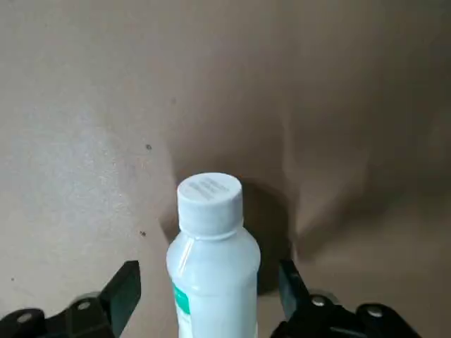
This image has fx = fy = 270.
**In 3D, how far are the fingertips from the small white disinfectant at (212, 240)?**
~4.8cm

